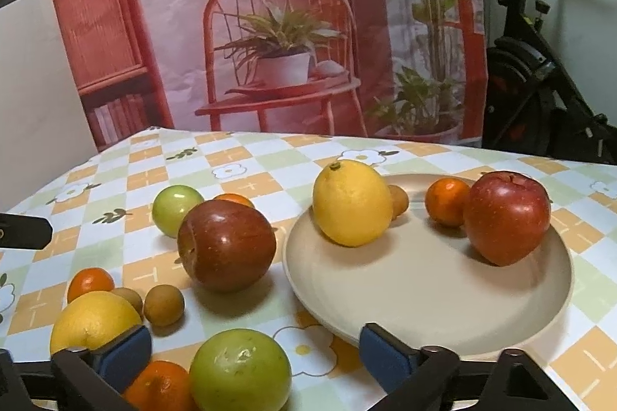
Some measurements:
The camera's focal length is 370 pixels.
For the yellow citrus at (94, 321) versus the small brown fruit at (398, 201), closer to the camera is the yellow citrus.
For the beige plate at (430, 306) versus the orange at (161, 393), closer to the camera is the orange.
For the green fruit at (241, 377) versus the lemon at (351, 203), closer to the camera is the green fruit.
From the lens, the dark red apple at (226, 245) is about 22 cm away.
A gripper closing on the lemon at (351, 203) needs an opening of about 6 cm.
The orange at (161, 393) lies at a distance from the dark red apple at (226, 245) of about 9 cm.
